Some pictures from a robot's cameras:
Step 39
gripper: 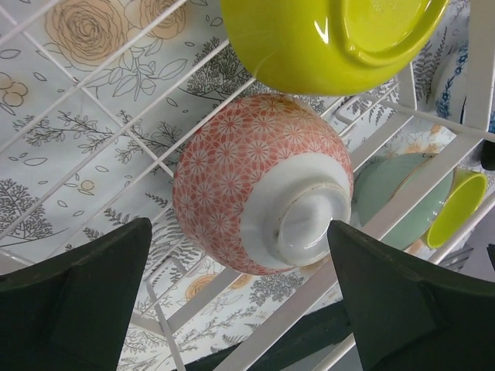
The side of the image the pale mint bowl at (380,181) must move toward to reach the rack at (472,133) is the right.
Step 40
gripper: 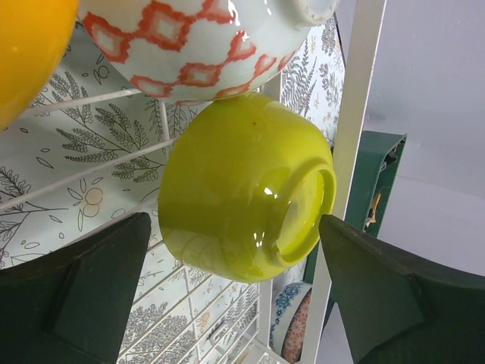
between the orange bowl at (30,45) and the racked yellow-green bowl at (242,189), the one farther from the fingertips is the orange bowl.
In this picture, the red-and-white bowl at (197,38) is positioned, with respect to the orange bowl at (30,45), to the right.
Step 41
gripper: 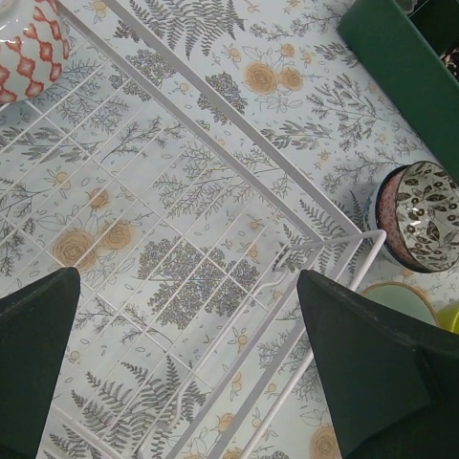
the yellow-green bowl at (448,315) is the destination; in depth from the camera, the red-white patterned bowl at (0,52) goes farther
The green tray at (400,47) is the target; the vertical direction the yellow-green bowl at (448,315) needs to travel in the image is up.
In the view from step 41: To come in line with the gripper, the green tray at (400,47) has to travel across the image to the left.
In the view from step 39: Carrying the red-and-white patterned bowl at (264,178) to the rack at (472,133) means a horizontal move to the right in the frame.
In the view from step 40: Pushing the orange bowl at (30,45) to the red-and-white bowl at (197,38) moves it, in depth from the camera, farther
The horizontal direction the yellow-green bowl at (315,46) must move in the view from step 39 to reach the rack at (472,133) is right.
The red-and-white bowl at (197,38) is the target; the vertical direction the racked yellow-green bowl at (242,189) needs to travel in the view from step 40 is up.
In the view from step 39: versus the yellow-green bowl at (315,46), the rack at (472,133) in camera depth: farther
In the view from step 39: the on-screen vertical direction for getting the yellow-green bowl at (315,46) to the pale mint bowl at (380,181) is down
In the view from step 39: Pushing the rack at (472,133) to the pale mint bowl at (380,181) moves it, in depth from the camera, farther
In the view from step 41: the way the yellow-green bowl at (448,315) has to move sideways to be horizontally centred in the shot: left.
